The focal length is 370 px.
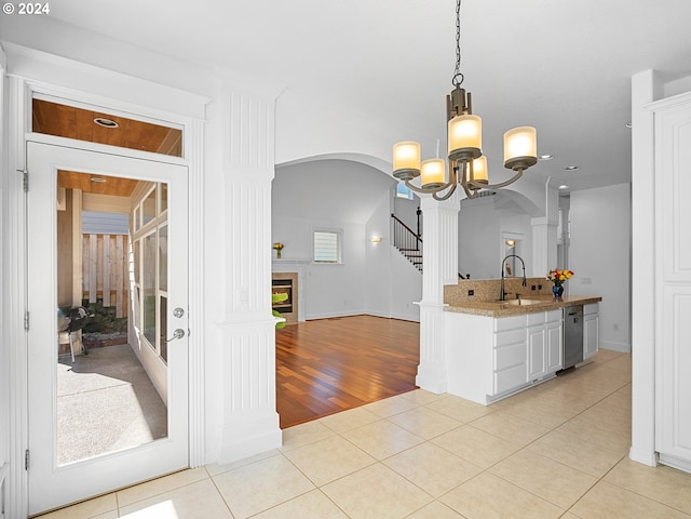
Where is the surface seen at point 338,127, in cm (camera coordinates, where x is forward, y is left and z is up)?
(336, 6, 121)

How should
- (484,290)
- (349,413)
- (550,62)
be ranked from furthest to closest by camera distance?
(484,290)
(349,413)
(550,62)

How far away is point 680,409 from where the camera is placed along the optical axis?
97.2 inches

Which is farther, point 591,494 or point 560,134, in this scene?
point 560,134

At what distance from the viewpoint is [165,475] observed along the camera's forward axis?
2.41m

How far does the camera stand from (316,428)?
3.12m

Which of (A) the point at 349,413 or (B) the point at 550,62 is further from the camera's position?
(A) the point at 349,413

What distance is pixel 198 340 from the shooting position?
259cm

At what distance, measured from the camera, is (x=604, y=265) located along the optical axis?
619 centimetres

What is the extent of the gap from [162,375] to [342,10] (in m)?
2.54

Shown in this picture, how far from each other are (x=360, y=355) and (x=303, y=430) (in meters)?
2.67

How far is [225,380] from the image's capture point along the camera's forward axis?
2631mm

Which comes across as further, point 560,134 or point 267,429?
point 560,134

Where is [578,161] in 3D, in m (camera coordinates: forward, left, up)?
(4.91, -3.12, 1.31)

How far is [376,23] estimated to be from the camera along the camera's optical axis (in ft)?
7.02

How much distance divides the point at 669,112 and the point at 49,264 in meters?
4.09

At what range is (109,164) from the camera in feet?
7.52

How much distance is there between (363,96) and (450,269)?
2153mm

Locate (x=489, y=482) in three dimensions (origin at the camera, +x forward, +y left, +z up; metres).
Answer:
(2.31, -0.91, -1.41)

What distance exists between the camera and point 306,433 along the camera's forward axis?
9.96ft

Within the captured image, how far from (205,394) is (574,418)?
318 cm

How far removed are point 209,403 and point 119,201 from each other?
4.98ft

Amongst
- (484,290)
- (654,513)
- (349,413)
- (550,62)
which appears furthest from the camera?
(484,290)
